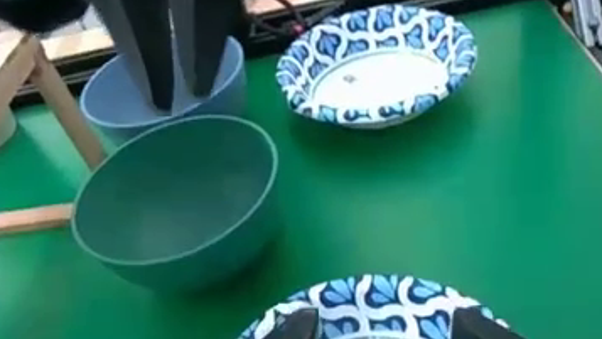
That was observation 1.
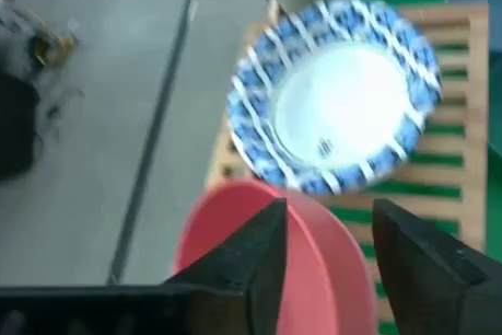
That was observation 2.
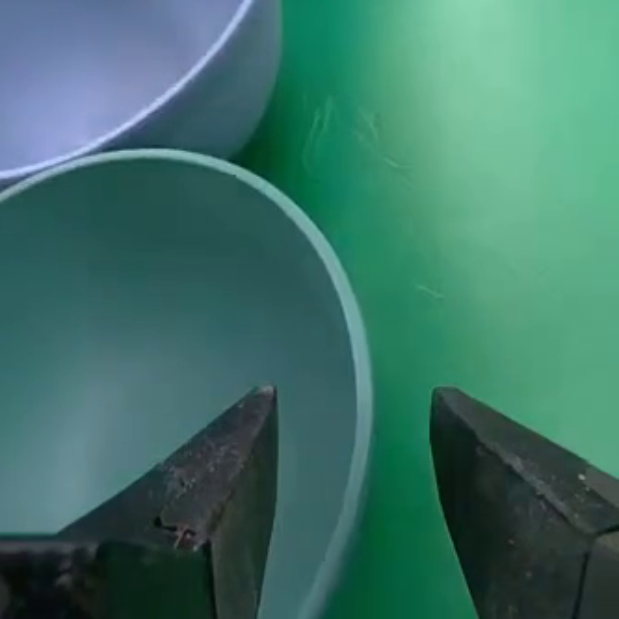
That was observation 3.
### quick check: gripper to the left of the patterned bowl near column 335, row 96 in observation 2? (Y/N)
Y

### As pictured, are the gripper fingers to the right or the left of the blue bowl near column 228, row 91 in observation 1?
right

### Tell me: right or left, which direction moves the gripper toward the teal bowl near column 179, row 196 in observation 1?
left

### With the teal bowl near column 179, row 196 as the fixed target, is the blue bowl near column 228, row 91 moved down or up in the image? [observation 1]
down

